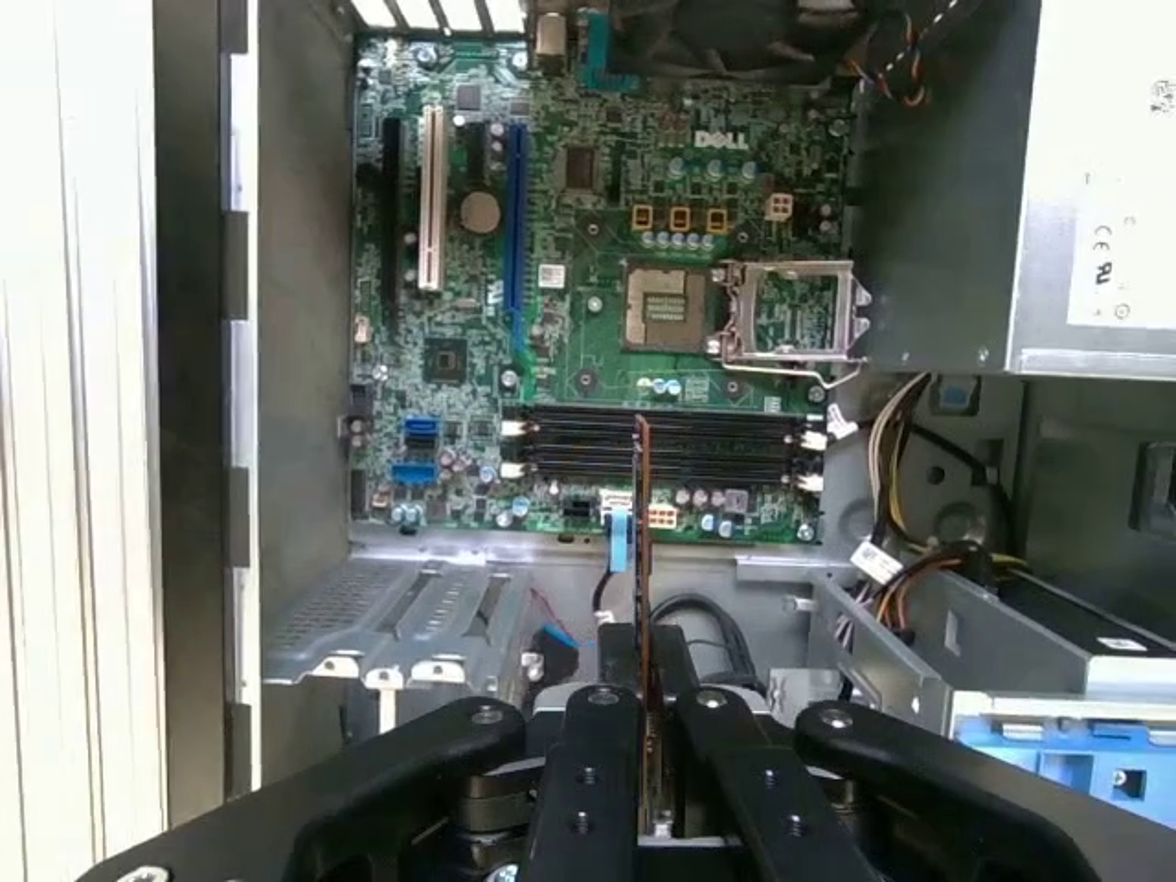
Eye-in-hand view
Would the fan appear on the right or left if this photo were shown mirrored?
Answer: left
In top-left-origin pixel coordinates, is the y of the fan minus the y of the processor chip near (667,298) positive or negative?
Answer: negative
If this photo were cut into a left photo and a right photo, which one, right or left, would the fan mostly fit into?
Answer: right
